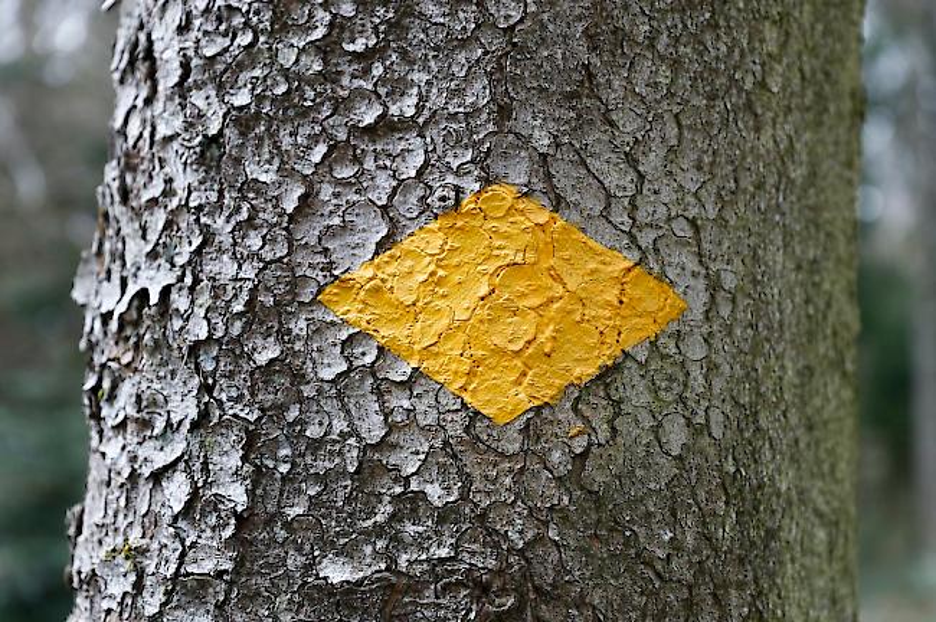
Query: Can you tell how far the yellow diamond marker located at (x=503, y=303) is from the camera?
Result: 52.9 centimeters
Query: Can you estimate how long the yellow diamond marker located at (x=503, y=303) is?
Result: 14.7 centimeters
